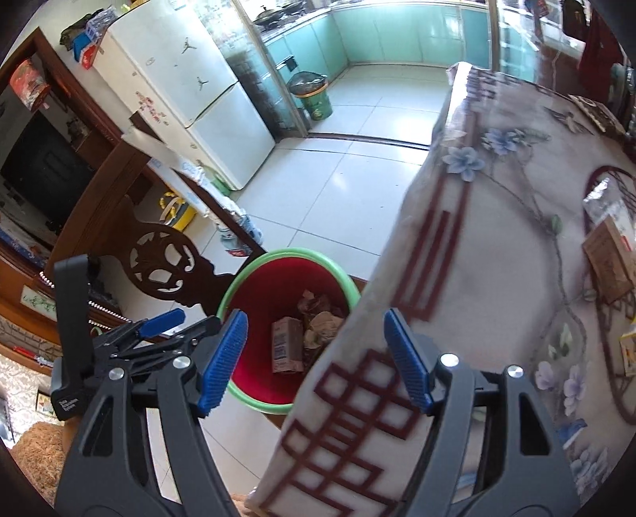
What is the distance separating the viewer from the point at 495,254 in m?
0.203

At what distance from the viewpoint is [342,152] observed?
145.8cm

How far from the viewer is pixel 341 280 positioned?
1.065ft

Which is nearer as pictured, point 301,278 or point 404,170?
point 301,278

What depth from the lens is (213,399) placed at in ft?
0.219

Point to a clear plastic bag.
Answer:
[605,199]

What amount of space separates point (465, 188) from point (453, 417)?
274mm

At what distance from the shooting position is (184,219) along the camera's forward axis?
1.597 m

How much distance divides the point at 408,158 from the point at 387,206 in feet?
1.191

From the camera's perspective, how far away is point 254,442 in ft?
2.677

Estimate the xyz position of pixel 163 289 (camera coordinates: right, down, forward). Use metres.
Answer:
(-0.355, 0.092, 0.482)

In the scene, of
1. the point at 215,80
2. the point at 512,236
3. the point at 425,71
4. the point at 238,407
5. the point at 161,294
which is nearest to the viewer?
the point at 512,236

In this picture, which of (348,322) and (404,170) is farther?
(404,170)

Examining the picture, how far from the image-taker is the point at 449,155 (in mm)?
276

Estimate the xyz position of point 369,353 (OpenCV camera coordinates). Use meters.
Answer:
(0.048, 0.096, 0.207)

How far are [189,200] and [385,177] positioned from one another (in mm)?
1021

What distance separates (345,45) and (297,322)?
2.788 metres

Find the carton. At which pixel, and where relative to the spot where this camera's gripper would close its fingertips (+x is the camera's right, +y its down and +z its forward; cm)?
(287, 349), offset (-5.7, 15.3, 30.5)

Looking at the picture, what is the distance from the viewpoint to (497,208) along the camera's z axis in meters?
0.222

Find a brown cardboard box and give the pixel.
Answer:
(610,257)

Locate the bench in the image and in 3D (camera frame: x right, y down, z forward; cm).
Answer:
[496, 257], at (18.4, 0.9, 20.1)
